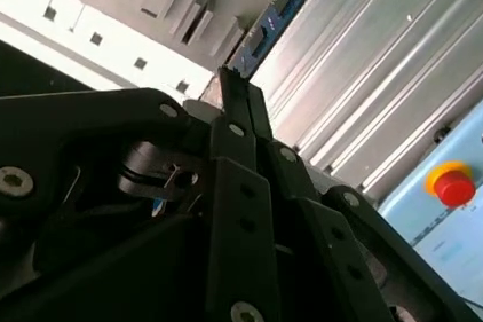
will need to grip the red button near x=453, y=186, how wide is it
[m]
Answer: approx. 0.030 m
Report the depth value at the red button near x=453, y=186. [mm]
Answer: approx. 357 mm
